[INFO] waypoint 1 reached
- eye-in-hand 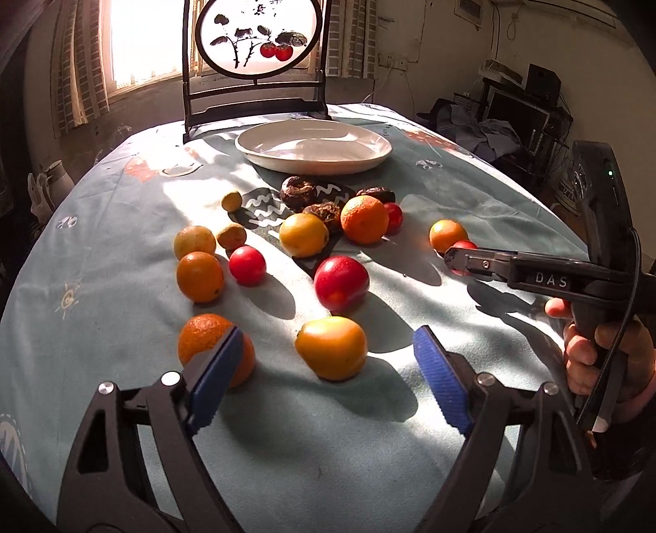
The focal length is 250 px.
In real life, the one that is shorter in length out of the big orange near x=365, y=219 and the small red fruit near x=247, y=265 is the small red fruit.
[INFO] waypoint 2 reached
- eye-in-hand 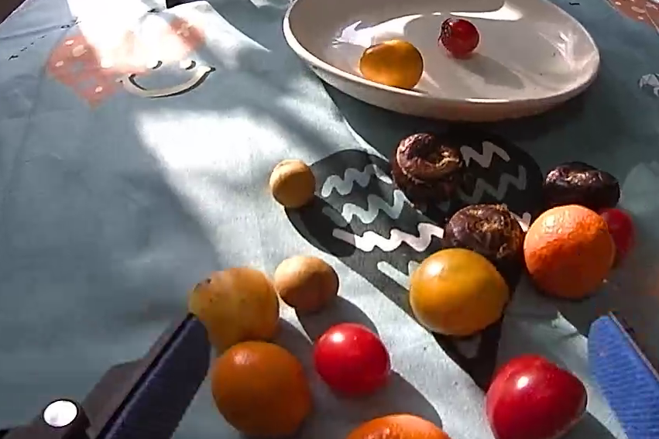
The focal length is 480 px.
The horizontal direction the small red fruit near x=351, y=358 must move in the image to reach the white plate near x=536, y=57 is right.
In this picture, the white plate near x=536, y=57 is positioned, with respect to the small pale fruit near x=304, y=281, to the right.
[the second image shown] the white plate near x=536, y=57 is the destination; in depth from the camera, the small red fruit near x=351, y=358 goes farther
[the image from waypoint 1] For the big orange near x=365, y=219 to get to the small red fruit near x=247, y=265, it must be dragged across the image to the left.
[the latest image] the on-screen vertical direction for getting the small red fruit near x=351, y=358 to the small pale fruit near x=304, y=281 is up
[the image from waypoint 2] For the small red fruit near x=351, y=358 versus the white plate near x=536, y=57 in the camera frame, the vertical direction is down.
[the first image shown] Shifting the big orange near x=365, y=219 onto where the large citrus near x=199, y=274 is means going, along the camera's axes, 124 millimetres left, 47 millimetres down and 59 millimetres back.
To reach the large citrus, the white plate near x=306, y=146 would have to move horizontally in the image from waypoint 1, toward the left.
